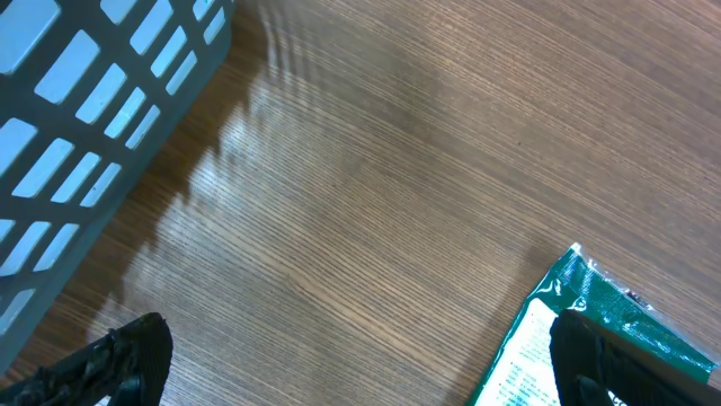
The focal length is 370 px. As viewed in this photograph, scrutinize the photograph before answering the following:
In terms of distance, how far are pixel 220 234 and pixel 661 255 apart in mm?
318

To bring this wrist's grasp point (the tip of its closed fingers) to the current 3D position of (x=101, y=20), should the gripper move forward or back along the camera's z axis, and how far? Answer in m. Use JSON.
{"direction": "forward", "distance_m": 0.037}

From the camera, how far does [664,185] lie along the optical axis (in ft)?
0.915

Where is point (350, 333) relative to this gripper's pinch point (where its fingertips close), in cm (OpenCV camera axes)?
(-0.6, 5.0, 14.3)

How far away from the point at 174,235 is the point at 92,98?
0.364ft

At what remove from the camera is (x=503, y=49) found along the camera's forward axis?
0.935 ft

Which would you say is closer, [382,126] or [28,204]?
[28,204]

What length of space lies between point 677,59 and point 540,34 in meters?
0.120

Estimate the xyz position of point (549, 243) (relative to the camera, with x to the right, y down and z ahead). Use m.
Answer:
(0.135, 0.028, 0.262)

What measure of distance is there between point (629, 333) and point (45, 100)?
34.6 centimetres

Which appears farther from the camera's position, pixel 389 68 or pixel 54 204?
pixel 389 68

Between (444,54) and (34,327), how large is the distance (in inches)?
12.90

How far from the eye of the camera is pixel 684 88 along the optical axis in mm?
295

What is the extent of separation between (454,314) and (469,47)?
0.199 m

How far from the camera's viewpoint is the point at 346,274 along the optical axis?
0.244 meters

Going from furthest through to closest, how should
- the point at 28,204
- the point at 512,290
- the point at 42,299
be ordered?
the point at 512,290 → the point at 42,299 → the point at 28,204

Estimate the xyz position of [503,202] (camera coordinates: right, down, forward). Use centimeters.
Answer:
(10.2, -0.1, 26.3)

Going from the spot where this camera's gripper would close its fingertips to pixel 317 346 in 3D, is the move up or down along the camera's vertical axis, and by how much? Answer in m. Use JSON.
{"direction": "down", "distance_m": 0.058}

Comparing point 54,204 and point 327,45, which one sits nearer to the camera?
point 54,204

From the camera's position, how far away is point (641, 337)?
0.252 m

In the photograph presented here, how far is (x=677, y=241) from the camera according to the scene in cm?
27.2

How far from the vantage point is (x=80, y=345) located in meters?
0.221

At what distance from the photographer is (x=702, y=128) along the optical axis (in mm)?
290

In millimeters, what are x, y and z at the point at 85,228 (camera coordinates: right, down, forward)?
(-153, 13, 200)

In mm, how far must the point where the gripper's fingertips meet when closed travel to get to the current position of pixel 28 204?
147

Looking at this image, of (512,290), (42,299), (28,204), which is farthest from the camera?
(512,290)

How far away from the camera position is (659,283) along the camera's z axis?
0.265 m
